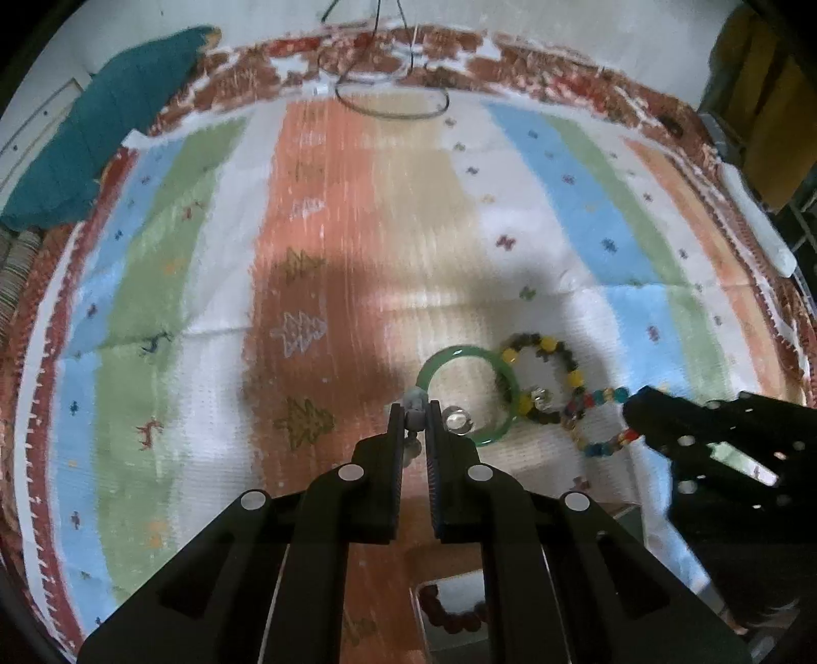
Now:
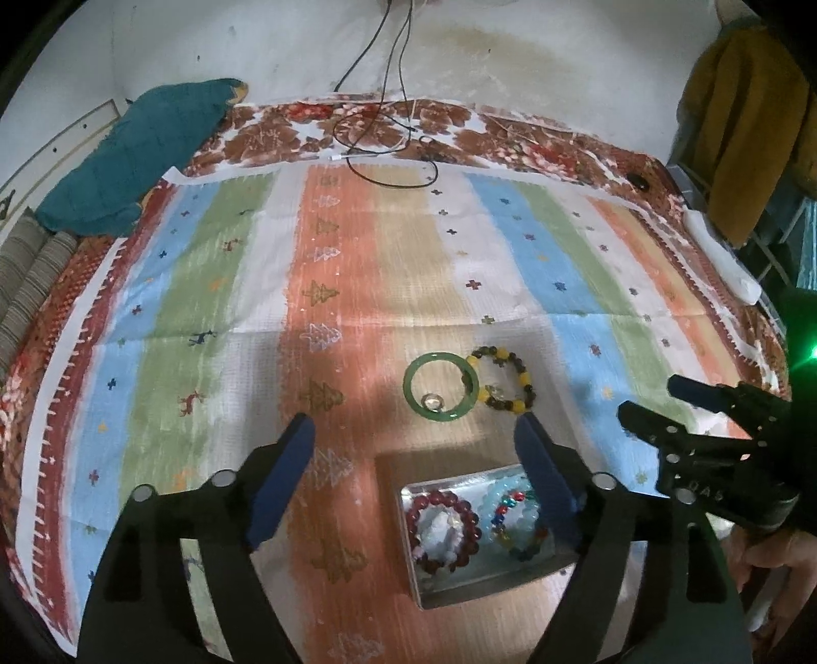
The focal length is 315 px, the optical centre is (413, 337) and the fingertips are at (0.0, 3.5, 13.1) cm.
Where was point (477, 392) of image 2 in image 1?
[517, 401]
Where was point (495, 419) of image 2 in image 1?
[540, 438]
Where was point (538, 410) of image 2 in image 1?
[592, 422]
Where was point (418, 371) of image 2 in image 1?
[437, 374]
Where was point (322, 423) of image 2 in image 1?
[306, 462]
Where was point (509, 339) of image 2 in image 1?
[556, 323]
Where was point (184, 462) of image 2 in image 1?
[153, 511]
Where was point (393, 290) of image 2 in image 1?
[399, 254]
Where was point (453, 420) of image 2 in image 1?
[485, 444]
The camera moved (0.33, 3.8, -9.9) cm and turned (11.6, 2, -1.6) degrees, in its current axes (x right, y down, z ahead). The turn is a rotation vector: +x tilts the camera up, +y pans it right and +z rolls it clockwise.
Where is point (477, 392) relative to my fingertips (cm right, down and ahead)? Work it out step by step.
In image 1: (517, 401)
Lens distortion: small
Without the rotation = (517, 401) rotated by (-11.6, -2, 1.6) degrees = (508, 473)
Shift in y = 473 - 392 = 81 px
Pixels from centre = 473 - 337 = 136 px
Depth = (focal length * move down - pixels from centre * move ahead) / shift = (315 * 3.8 - 136 * (-9.9)) / 81 = (1197 - (-1346.4)) / 81 = 2543.4 / 81 = 31.4 cm
Right of the camera ≈ 6.6 cm
Down from the camera ≈ 5.7 cm
Offset = (right, down, depth) - fingertips = (6.6, 5.7, 31.4) - (0.0, 3.5, 13.1) = (6.6, 2.2, 18.3) cm
Between the fingers? no
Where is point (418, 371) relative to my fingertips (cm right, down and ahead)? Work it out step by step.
In image 1: (437, 374)
Lens distortion: small
Without the rotation = (437, 374) rotated by (-11.6, -2, 1.6) degrees = (425, 442)
Shift in y = 442 - 371 = 71 px
Pixels from centre = 442 - 337 = 105 px
Depth = (focal length * move down - pixels from centre * move ahead) / shift = (315 * 3.8 - 105 * (-9.9)) / 71 = (1197 - (-1039.5)) / 71 = 2236.5 / 71 = 31.5 cm
Right of the camera = (x - centre x) * depth / focal length = (418 - 413) * 31.5 / 315 = 0.5 cm
Down from the camera = (y - centre y) * depth / focal length = (371 - 337) * 31.5 / 315 = 3.4 cm
Offset = (right, down, depth) - fingertips = (0.5, 3.4, 31.5) - (0.0, 3.5, 13.1) = (0.5, -0.1, 18.4) cm
Between the fingers? no
